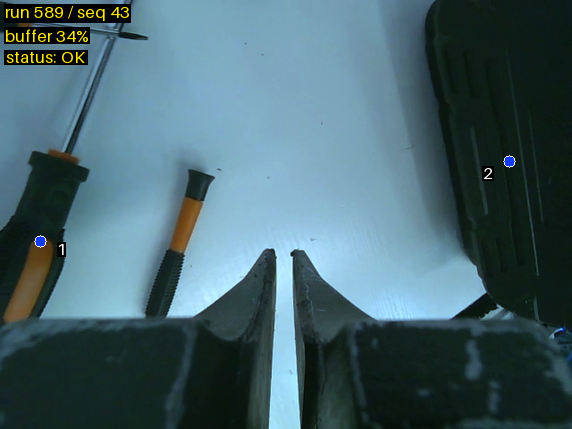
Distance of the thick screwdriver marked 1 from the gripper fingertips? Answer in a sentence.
The Euclidean distance from the gripper fingertips to the thick screwdriver marked 1 is 0.112 m.

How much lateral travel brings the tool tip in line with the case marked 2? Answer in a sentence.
In the left-right direction, the case marked 2 is displaced from the claw by 0.204 m right.

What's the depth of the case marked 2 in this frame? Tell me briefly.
The depth of the case marked 2 is 0.313 m.

